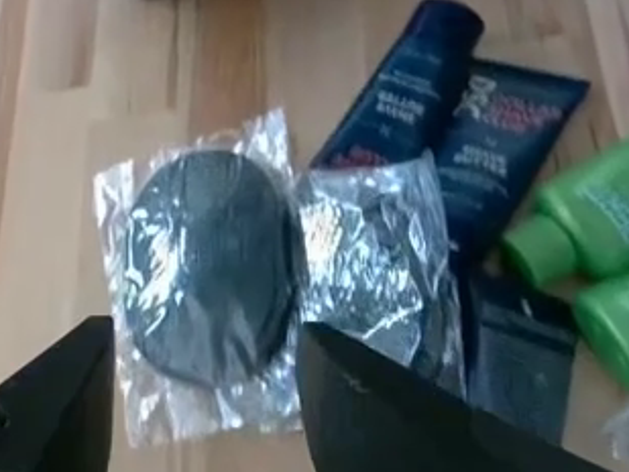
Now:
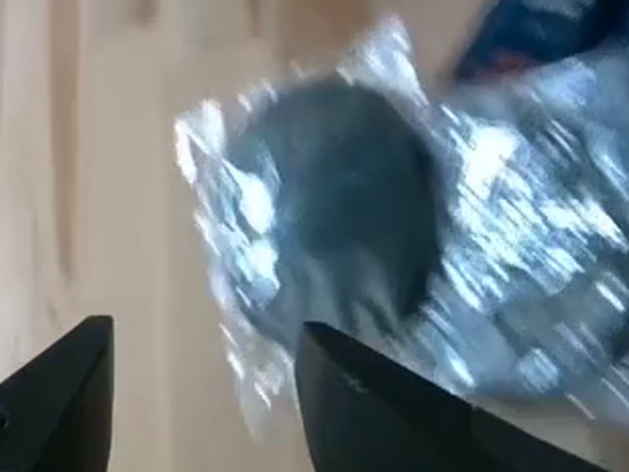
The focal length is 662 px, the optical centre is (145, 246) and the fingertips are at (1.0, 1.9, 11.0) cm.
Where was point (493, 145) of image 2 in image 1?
[340, 219]
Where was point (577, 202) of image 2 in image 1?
[394, 271]
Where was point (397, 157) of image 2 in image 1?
[269, 221]
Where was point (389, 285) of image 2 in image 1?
[253, 328]
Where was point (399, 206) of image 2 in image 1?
[266, 261]
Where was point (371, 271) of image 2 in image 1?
[237, 314]
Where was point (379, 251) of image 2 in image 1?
[248, 298]
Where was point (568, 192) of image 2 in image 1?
[389, 263]
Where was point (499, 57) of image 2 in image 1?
[352, 150]
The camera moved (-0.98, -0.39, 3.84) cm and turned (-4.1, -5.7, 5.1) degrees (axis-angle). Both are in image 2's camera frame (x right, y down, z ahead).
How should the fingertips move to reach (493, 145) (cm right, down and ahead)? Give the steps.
Match in image 1: (340, 219)
Lens distortion: small
With the camera's turn undone = (340, 219) rotated by (4.1, 5.7, -5.1) degrees = (410, 149)
Parallax in x = 410 - 493 = -83 px
Pixels from centre = 410 - 145 = 265 px
Depth = (focal length * move right - pixels from centre * move ahead) / parallax = (662 * (-0.98) - 265 * 3.84) / (-83) = (-648.76 - 1017.6) / (-83) = -1666.36 / (-83) = 20.1 cm
Right of the camera = (x - centre x) * depth / focal length = (493 - 145) * 20.1 / 662 = 10.6 cm
Down from the camera = (y - centre y) * depth / focal length = (145 - 246) * 20.1 / 662 = -3.1 cm
From the fingertips = (right, down, depth) - fingertips = (10.6, -3.1, 20.1) - (1.0, 1.9, 11.0) = (9.6, -5.0, 9.1) cm
Between the fingers? no
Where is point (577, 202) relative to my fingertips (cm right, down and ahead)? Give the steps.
Match in image 1: (394, 271)
Lens distortion: small
With the camera's turn undone = (394, 271) rotated by (4.1, 5.7, -5.1) degrees = (472, 197)
Parallax in x = 472 - 577 = -105 px
Pixels from centre = 472 - 145 = 327 px
Depth = (focal length * move right - pixels from centre * move ahead) / parallax = (662 * (-0.98) - 327 * 3.84) / (-105) = (-648.76 - 1255.68) / (-105) = -1904.44 / (-105) = 18.1 cm
Right of the camera = (x - centre x) * depth / focal length = (577 - 145) * 18.1 / 662 = 11.8 cm
Down from the camera = (y - centre y) * depth / focal length = (202 - 246) * 18.1 / 662 = -1.2 cm
From the fingertips = (right, down, depth) - fingertips = (11.8, -1.2, 18.1) - (1.0, 1.9, 11.0) = (10.8, -3.1, 7.1) cm
Between the fingers? no
